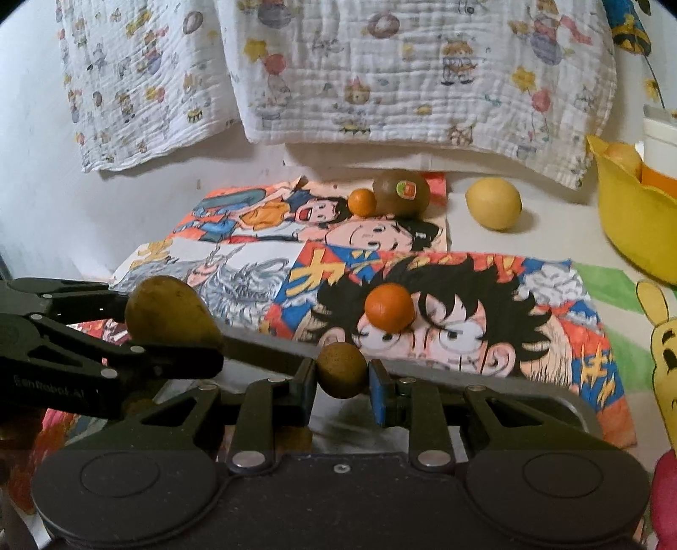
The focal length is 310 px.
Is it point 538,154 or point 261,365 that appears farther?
point 538,154

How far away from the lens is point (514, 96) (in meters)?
0.26

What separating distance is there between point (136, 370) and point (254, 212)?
0.34m

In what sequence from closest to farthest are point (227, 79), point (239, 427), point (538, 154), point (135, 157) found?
point (239, 427)
point (538, 154)
point (227, 79)
point (135, 157)

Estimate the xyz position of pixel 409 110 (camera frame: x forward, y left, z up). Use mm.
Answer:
(314, -76, 207)

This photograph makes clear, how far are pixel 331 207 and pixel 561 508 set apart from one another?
1.274 ft

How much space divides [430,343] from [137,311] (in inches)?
7.35

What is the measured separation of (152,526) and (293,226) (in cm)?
35.7

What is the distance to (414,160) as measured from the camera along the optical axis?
0.36 m

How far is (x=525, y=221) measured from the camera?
0.31m

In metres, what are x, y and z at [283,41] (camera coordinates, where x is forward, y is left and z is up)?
(0.272, 0.067, 0.284)

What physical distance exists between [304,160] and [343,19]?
19.8 centimetres

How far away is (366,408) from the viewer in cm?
17.3

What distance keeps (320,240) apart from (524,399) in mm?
252

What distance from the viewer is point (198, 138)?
393 mm

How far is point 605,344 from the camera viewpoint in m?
0.16

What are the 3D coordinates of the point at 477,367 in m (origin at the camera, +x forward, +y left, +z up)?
(0.182, -0.085, -0.047)

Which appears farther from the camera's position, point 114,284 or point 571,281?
point 114,284

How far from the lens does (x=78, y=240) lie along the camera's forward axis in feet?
2.51

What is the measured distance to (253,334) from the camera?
219mm

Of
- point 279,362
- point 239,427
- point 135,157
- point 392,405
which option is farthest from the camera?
point 135,157

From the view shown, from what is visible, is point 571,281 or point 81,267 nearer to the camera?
point 571,281

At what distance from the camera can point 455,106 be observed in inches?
11.59
